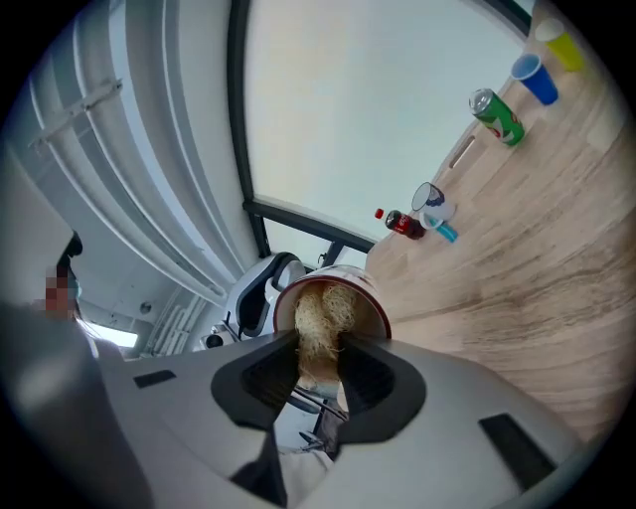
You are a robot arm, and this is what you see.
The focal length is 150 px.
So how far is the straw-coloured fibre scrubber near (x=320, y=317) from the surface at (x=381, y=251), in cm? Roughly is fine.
67 cm.

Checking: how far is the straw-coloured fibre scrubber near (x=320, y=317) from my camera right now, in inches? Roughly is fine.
4 in.

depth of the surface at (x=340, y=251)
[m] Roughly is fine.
1.38 m.

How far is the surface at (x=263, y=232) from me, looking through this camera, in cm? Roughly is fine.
154 cm.

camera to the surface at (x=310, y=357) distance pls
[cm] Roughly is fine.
10 cm.

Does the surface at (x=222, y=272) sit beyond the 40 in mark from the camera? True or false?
True.

